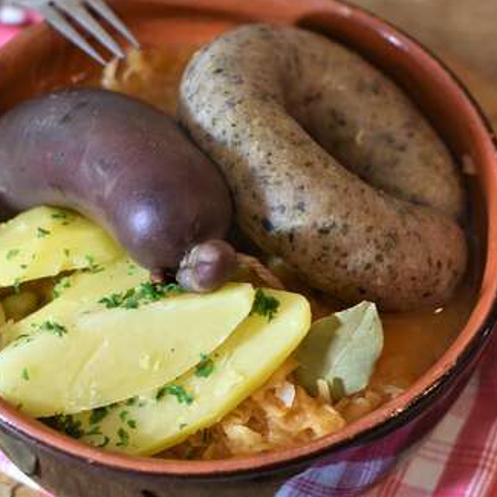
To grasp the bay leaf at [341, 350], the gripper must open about 2.6 centimetres.
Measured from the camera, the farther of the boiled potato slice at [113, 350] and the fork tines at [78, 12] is the fork tines.
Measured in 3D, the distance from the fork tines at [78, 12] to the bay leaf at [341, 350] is 18.2 centimetres.
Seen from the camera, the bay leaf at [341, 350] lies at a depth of 49.5 centimetres.
